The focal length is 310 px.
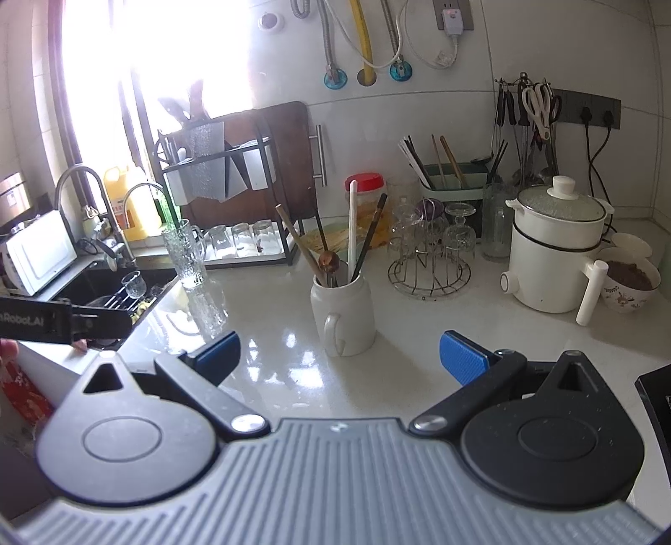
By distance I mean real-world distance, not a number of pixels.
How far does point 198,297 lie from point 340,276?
417mm

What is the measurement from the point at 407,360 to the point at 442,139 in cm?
46.9

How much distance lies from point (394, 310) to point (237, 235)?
1.579 ft

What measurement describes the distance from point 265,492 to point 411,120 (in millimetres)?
775

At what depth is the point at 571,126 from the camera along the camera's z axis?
60.0 centimetres

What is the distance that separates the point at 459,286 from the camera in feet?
1.882

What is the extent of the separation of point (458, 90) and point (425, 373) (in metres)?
0.634

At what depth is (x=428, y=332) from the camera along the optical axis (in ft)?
1.593

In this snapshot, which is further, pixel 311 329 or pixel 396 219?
pixel 396 219

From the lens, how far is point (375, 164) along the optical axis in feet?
2.491

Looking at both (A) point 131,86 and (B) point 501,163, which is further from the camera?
(A) point 131,86

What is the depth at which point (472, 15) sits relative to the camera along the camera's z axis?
521 millimetres

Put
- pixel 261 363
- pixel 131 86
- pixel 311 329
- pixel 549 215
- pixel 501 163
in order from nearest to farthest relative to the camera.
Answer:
pixel 549 215 < pixel 261 363 < pixel 311 329 < pixel 501 163 < pixel 131 86

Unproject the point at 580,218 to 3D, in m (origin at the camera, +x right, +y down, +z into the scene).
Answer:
(0.360, -0.060, 0.361)

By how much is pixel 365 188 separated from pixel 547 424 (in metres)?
0.686

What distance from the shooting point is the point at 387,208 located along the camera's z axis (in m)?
0.745

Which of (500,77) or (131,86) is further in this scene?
(131,86)

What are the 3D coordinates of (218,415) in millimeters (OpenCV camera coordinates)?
(-26, 34, 57)

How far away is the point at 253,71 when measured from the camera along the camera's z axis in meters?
0.678

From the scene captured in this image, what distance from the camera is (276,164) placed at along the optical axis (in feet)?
2.322

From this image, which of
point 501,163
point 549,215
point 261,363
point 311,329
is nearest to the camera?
point 549,215

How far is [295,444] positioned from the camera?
4.9cm

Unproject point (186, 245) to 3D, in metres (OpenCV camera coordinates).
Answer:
(-0.380, -0.031, 0.701)
